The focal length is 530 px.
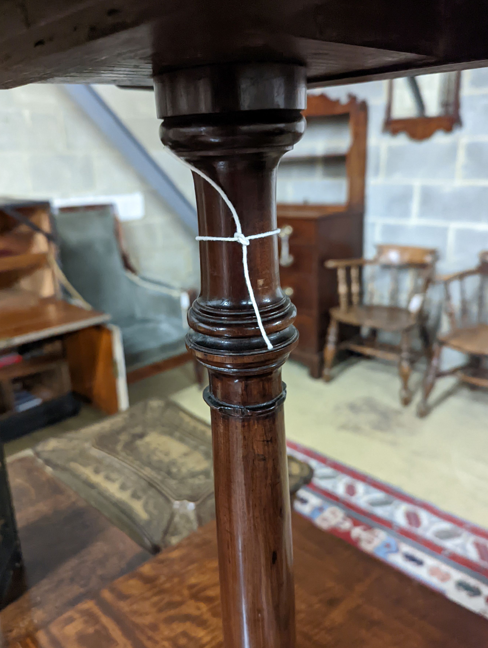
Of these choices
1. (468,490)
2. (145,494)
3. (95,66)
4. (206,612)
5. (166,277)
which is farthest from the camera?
(166,277)

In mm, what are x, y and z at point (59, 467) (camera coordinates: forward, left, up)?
(1456, 510, -396)

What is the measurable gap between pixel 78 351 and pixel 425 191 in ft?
6.33

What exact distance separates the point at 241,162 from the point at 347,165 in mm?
2735

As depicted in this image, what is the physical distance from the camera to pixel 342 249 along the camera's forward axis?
297 centimetres

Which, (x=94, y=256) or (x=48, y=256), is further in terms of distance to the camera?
(x=94, y=256)

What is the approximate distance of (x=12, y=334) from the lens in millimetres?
1981

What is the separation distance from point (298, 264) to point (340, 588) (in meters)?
2.17

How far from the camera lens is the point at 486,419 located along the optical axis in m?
2.46

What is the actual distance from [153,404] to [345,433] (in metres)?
0.95

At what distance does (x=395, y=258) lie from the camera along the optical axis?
285 cm

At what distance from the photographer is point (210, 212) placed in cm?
48

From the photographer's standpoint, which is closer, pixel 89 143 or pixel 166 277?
pixel 89 143

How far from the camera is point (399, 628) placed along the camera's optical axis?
783 mm

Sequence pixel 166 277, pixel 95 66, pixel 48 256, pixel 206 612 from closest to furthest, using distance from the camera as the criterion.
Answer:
pixel 95 66 → pixel 206 612 → pixel 48 256 → pixel 166 277

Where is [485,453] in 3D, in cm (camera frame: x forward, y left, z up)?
(218, -98, -53)

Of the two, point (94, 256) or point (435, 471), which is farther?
point (94, 256)

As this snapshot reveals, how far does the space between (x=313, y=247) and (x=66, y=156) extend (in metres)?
1.40

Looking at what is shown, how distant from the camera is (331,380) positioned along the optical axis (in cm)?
293

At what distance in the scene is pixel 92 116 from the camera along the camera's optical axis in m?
2.79

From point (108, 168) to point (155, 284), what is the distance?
75cm

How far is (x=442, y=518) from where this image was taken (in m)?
1.79

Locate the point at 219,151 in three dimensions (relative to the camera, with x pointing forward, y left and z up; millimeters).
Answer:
(450, 21, 145)
